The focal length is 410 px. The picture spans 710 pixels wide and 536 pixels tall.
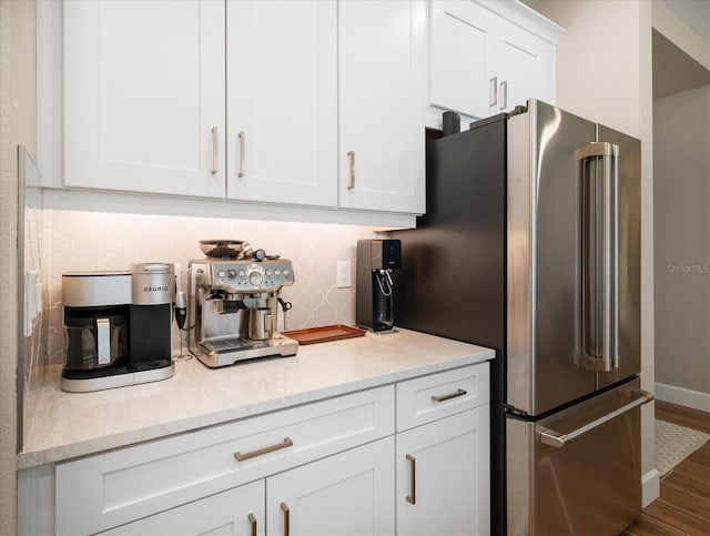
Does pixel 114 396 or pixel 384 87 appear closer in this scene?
pixel 114 396

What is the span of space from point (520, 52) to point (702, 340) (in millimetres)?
2895

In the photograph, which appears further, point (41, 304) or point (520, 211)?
point (520, 211)

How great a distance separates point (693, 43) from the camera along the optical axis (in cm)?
279

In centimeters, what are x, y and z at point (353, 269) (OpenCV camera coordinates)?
(-1, 1, 200)

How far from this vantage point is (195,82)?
4.05 ft

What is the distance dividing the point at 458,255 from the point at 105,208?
1247mm

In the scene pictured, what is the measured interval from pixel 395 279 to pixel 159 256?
106 centimetres

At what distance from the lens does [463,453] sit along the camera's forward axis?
1.46 m

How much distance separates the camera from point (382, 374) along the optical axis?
4.09 feet

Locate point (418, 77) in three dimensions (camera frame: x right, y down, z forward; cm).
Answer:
(27, -80, 172)

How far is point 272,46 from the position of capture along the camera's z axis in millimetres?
1363

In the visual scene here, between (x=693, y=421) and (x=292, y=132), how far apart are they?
366 centimetres

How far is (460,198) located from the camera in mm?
1669

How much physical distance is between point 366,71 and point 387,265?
30.9 inches

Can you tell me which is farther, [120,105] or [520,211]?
[520,211]

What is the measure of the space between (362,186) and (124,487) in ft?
3.88

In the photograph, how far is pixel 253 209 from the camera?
54.6 inches

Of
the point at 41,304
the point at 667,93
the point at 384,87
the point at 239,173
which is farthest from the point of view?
the point at 667,93

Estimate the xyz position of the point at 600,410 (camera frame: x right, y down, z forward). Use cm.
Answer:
(99, 57, 164)

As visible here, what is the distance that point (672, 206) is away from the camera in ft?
11.5

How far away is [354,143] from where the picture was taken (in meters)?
1.56

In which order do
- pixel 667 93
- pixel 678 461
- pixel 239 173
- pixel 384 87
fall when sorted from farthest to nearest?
pixel 667 93 → pixel 678 461 → pixel 384 87 → pixel 239 173
